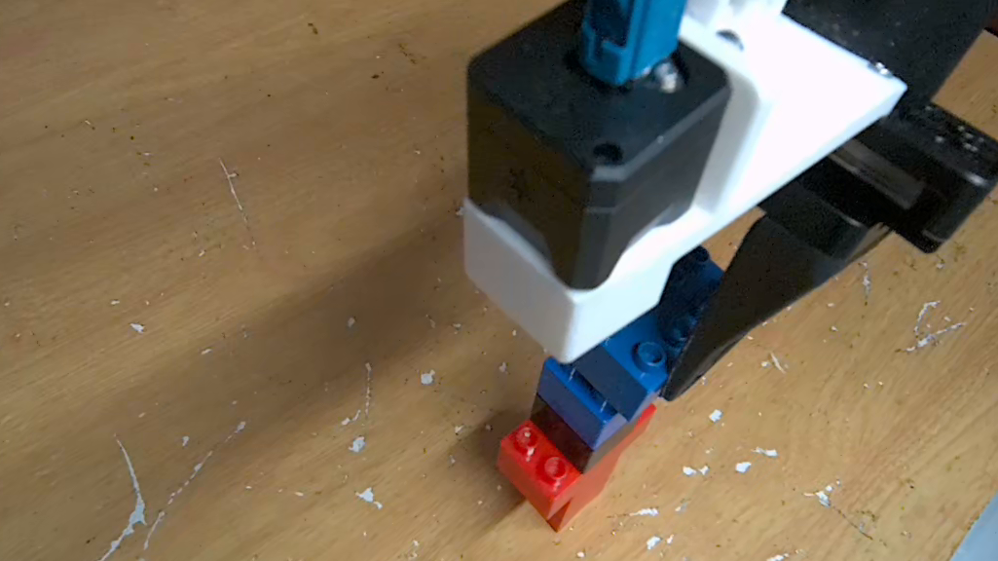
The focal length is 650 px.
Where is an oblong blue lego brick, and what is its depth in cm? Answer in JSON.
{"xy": [583, 408], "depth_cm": 23.0}
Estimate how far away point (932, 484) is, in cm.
34.5
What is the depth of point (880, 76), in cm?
14.3
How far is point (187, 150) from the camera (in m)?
0.40
